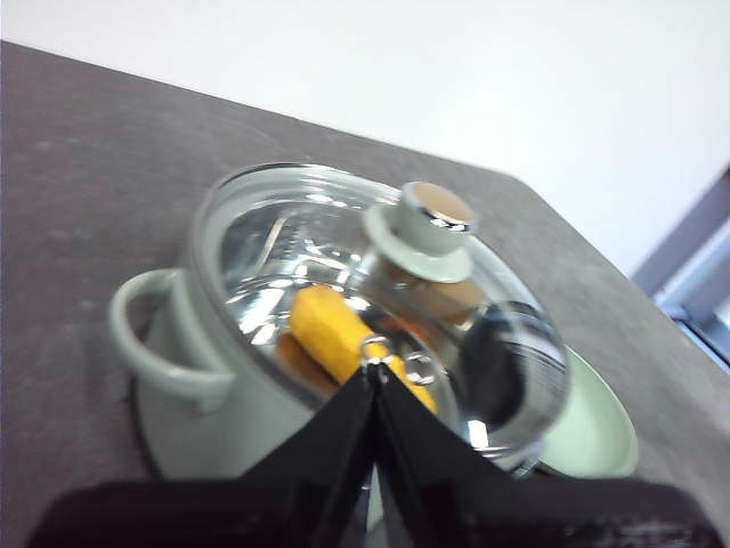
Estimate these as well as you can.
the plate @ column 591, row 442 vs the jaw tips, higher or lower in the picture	lower
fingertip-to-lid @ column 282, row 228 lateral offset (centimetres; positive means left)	6.4
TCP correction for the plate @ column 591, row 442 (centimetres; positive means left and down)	[-20.7, 25.1]
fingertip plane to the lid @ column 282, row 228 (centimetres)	23.7
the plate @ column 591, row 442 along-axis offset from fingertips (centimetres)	29.2
